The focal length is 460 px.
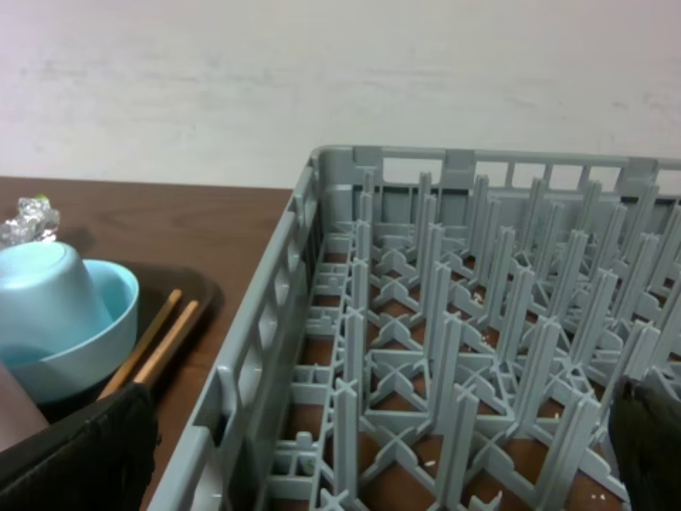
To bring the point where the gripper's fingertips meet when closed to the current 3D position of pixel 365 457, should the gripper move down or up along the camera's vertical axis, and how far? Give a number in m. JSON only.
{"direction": "down", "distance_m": 0.082}

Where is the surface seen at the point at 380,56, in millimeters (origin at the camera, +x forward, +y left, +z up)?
(528, -48, 231)

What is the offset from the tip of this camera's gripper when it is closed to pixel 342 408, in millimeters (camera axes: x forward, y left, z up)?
(111, 5, -34)

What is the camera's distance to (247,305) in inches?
9.53

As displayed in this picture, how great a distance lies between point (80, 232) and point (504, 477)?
49.3 cm

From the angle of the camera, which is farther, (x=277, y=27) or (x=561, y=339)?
(x=277, y=27)

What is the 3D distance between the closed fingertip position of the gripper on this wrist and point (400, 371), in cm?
22.0

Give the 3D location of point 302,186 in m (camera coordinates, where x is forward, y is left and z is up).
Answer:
(0.382, 0.030, 0.057)

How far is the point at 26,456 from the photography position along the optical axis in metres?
0.07

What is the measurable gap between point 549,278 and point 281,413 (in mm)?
277

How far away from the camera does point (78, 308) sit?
11.93 inches

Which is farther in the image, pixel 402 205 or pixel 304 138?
pixel 304 138

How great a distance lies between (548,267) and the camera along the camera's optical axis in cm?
41.0

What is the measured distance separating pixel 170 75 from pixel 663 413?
0.61m

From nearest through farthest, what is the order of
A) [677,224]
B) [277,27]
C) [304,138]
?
[677,224] → [277,27] → [304,138]

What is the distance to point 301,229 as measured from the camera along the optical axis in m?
0.36

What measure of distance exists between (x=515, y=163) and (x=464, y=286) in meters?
0.14

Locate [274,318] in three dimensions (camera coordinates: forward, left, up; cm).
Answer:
(28.2, 3.9, -3.8)

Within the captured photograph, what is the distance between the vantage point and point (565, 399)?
290mm

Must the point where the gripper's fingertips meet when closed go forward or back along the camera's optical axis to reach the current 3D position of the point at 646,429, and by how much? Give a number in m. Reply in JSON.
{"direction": "back", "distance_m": 0.019}

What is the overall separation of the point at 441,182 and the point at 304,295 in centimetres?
20.1

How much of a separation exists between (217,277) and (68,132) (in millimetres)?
351

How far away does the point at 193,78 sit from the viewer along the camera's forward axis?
22.45 inches

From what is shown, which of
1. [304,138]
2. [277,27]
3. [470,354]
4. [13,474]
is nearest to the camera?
[13,474]

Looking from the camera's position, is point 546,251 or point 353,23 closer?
point 546,251

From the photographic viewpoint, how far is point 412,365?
314mm

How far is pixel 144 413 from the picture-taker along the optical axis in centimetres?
9.5
